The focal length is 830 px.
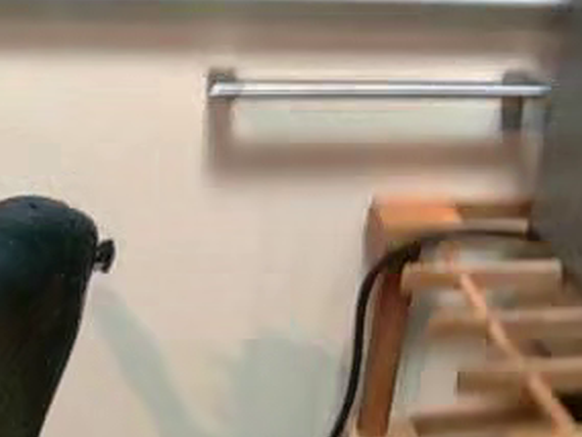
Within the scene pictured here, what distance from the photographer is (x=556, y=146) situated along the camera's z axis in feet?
1.499

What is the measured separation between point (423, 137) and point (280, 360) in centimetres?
17.5

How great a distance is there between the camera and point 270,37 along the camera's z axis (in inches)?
17.29

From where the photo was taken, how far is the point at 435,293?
19.18 inches

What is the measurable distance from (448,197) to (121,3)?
225 mm

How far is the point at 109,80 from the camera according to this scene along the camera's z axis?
0.438 metres

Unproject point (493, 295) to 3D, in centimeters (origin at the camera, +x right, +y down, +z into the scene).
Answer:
(11.2, 4.2, 46.0)

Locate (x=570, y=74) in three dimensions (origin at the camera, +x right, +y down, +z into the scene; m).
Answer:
(0.150, -0.077, 0.438)

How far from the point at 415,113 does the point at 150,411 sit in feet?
0.850

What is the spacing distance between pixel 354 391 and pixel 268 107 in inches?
7.90

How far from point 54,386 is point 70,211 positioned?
0.78 inches

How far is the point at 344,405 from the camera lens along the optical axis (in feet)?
1.797

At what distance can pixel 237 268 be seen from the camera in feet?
1.667

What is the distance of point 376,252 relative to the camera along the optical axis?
1.633 feet

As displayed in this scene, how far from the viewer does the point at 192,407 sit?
1.820 ft

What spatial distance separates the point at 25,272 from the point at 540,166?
1.420ft

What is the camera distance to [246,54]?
1.451ft

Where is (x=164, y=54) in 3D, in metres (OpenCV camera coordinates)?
(-0.067, -0.088, 0.435)
